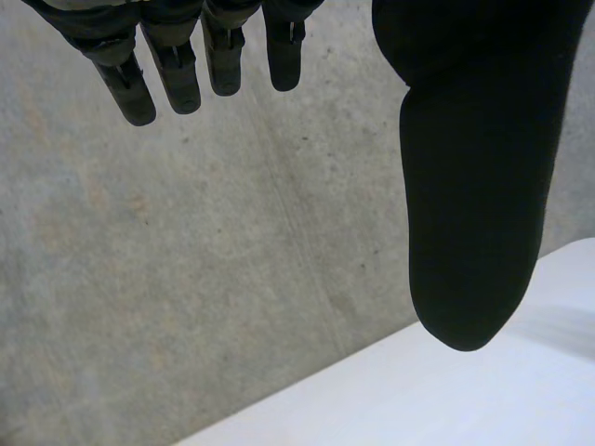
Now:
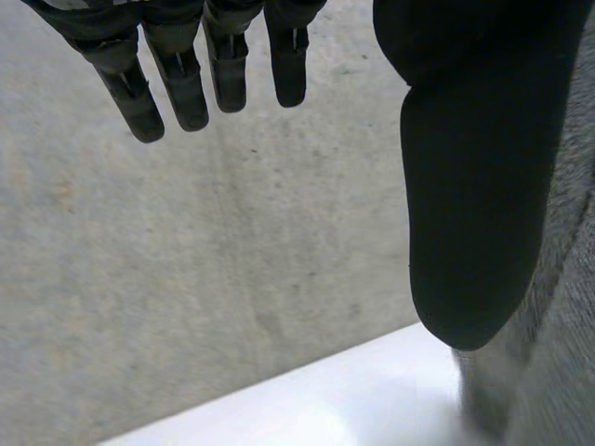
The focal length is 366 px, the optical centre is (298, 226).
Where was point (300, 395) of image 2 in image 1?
[384, 369]
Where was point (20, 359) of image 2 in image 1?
[128, 360]
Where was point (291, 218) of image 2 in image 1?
[350, 200]
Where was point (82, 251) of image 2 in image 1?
[163, 258]
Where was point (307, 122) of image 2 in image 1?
[352, 100]
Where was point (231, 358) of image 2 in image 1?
[311, 340]
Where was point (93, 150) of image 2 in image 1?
[157, 162]
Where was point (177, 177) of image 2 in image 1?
[236, 176]
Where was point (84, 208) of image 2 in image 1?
[158, 218]
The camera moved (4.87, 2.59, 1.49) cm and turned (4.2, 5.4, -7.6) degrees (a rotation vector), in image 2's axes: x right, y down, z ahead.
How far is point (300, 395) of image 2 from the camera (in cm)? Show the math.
Same point in image 1: (384, 369)
Lens distortion: small
Without the rotation = (384, 369) rotated by (-4.2, -5.4, 7.6) degrees = (329, 407)
Parallax in x = 329 - 300 = 29 px
Pixels from centre = 329 - 298 = 31 px
Depth = (focal length * move right - pixels from centre * move ahead) / parallax = (366 * 4.87 - 31 * 1.49) / 29 = (1782.42 - 46.19) / 29 = 1736.23 / 29 = 59.9 cm
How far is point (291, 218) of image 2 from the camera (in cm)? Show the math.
Same point in image 1: (350, 200)
Lens distortion: small
Without the rotation = (350, 200) rotated by (-4.2, -5.4, 7.6) degrees = (316, 232)
Parallax in x = 316 - 291 = 25 px
Pixels from centre = 316 - 298 = 18 px
Depth = (focal length * move right - pixels from centre * move ahead) / parallax = (366 * 4.87 - 18 * 1.49) / 25 = (1782.42 - 26.82) / 25 = 1755.6 / 25 = 70.2 cm
